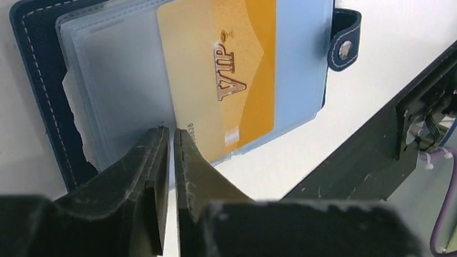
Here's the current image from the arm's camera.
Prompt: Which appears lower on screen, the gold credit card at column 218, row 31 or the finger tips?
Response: the finger tips

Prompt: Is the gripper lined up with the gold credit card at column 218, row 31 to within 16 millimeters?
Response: no

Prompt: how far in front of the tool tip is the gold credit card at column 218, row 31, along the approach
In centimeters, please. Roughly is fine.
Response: 3

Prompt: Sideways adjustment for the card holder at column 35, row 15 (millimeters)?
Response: 42 to the left

